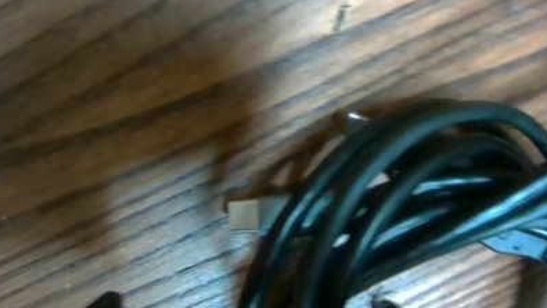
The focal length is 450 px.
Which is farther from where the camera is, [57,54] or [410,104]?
[410,104]

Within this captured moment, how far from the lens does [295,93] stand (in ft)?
0.345

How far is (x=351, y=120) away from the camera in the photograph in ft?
0.359

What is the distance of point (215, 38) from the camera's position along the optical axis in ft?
0.319

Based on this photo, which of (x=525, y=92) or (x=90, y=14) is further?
(x=525, y=92)

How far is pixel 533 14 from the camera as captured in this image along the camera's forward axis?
0.366ft

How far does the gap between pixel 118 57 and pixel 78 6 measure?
0.012m

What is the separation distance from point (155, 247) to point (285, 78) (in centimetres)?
5.2

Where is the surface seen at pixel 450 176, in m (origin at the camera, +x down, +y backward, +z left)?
(0.005, -0.094, -0.036)

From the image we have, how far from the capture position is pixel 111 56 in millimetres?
94

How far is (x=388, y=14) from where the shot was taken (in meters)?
0.104

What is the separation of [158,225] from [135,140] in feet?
0.072

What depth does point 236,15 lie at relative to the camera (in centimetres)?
9.7

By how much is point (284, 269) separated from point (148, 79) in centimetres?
5.2

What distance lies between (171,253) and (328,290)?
42mm

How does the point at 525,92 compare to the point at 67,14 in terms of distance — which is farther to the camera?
the point at 525,92

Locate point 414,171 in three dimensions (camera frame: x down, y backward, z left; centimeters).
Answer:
(0.3, -9.1, -2.8)

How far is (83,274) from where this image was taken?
4.25 inches

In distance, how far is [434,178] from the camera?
9.3cm

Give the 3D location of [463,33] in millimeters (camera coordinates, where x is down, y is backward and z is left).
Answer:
(-29, -109, -45)

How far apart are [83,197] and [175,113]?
0.029 m
